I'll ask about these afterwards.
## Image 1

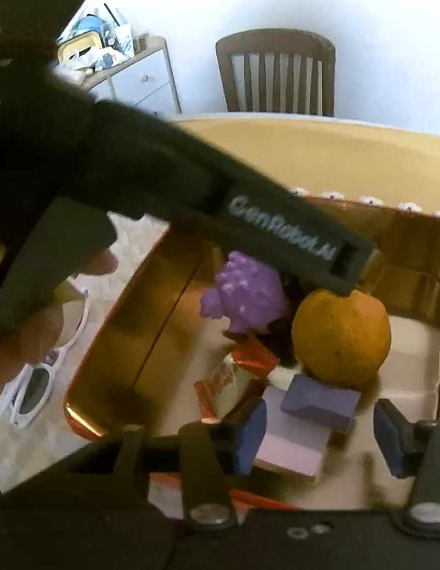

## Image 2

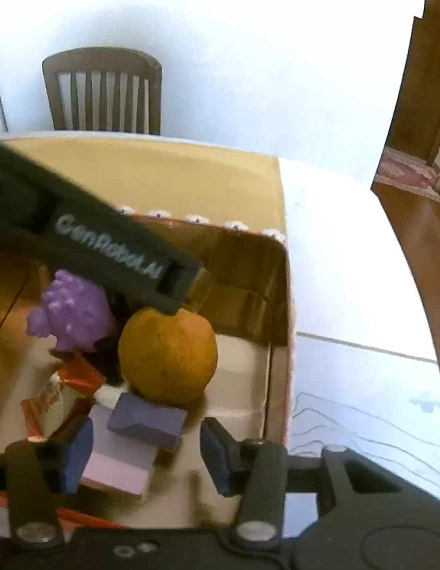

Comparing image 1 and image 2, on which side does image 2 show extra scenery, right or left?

Right

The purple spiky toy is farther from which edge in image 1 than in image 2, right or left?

Left

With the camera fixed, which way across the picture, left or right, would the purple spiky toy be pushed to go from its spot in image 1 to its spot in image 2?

Left

